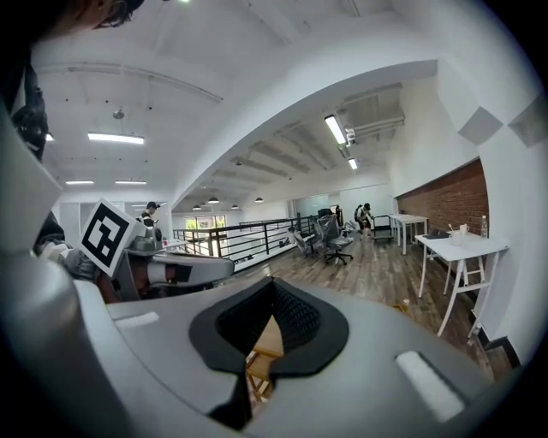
camera-to-pixel [216, 146] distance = 1.98 m
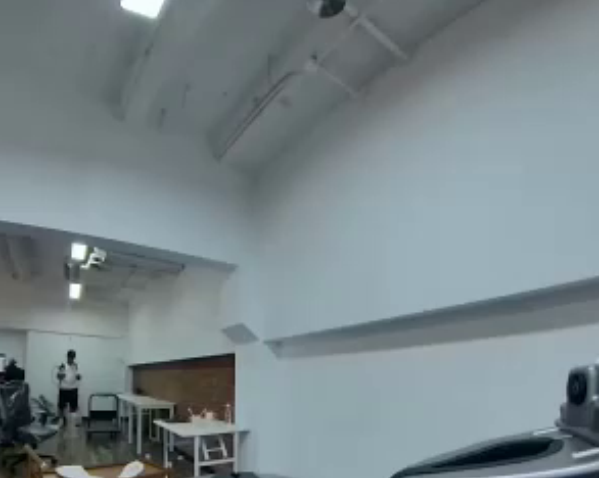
camera-to-pale slippers at [76, 472] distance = 0.88 m
